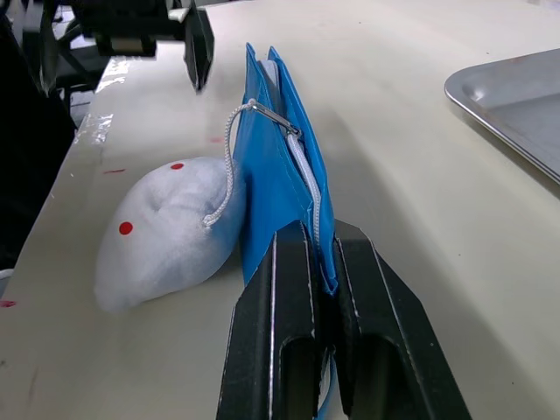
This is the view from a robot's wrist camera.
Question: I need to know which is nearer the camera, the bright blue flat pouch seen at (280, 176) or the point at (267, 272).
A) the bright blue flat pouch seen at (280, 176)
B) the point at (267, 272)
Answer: B

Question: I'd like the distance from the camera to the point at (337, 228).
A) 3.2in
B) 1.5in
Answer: A

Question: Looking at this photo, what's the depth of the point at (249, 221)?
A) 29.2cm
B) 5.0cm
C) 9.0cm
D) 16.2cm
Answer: D

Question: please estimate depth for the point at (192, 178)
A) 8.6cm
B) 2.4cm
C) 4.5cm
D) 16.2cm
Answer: D

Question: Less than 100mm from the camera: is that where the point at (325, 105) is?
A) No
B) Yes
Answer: A

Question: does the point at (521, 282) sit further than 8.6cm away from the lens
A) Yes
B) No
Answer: A

